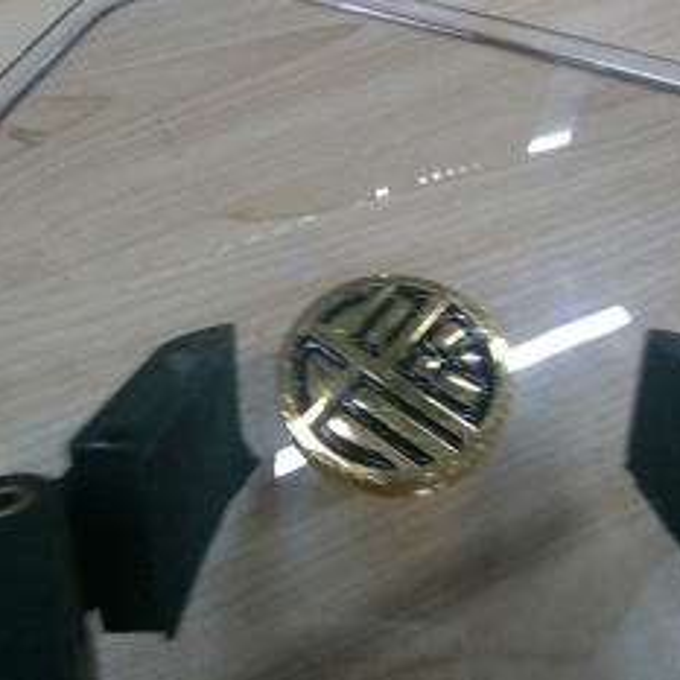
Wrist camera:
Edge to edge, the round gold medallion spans 3 cm.
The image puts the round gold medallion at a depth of 9 cm.
